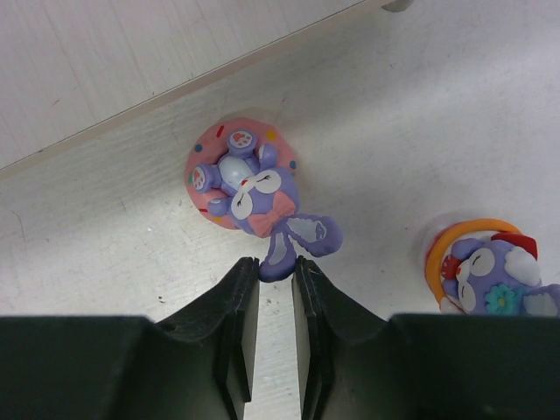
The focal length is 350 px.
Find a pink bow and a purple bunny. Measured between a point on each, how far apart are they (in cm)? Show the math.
Pink bow: pixel (261, 223), depth ≈ 15.5 cm
Purple bunny: pixel (496, 280), depth ≈ 13.5 cm
Offset in the image plane ≈ 9.7 cm
Depth offset = 15.5 - 13.5 = 2.0 cm
Distance = sqrt(offset in the image plane^2 + depth offset^2) = sqrt(9.7^2 + 2.0^2) = 9.9 cm
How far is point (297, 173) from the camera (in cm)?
20.5
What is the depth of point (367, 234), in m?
0.209
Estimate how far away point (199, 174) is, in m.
0.176
